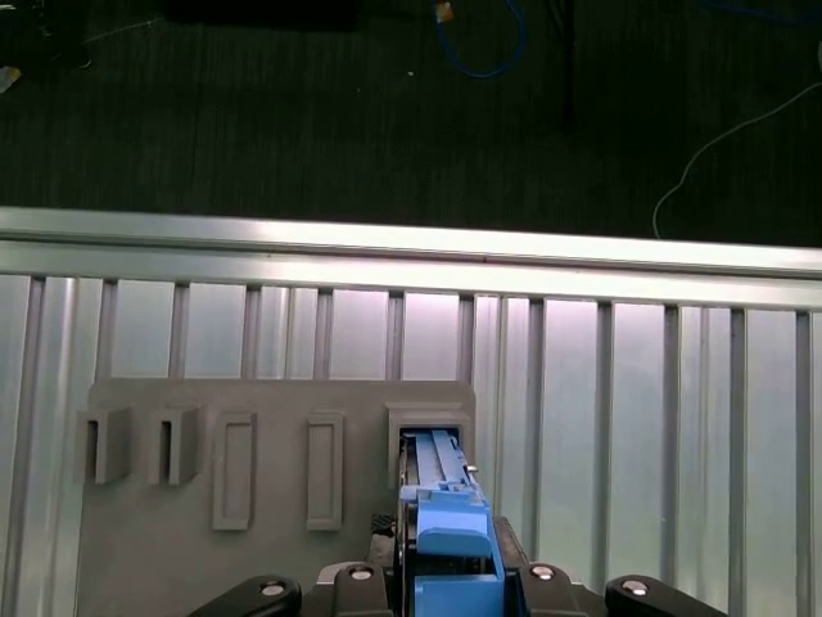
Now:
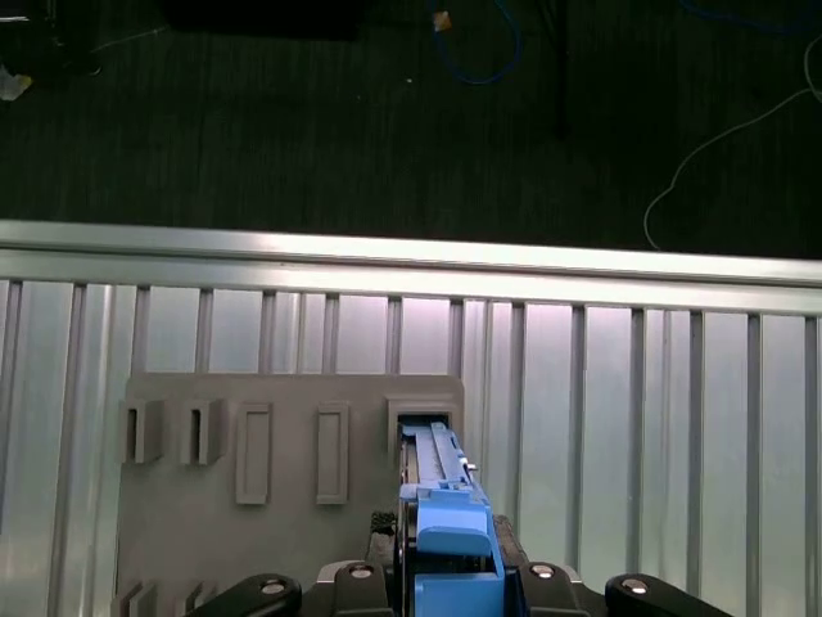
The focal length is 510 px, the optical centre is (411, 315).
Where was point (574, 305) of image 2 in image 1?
[600, 301]
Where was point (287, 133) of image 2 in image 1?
[284, 127]
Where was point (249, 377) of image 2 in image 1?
[230, 383]
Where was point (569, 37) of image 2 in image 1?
[575, 29]
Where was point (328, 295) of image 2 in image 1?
[320, 289]
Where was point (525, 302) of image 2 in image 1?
[544, 298]
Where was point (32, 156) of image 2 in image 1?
[21, 151]
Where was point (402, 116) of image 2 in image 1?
[403, 110]
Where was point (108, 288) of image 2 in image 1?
[70, 282]
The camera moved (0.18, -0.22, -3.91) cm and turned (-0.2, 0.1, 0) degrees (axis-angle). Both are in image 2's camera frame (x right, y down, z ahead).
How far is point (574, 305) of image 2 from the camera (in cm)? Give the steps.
Match in image 1: (600, 301)
Lens distortion: small
With the camera's turn undone = (600, 301) rotated by (0.2, -0.1, 0) degrees = (599, 299)
Shift in x = 599 - 574 = 25 px
Pixels from centre = 599 - 411 = 188 px
Depth = (focal length × move right - pixels from centre × move ahead) / shift = (510 × 0.18 - 188 × (-3.91)) / 25 = (91.8 - (-735.08)) / 25 = 826.88 / 25 = 33.1 cm
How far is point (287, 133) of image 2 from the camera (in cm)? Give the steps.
Match in image 1: (284, 127)
Lens distortion: small
With the camera's turn undone = (284, 127) rotated by (0.2, -0.1, 0) degrees = (283, 125)
Shift in y = 125 - 133 = -8 px, too small to triangulate
Depth by eye ≈ 115.0 cm
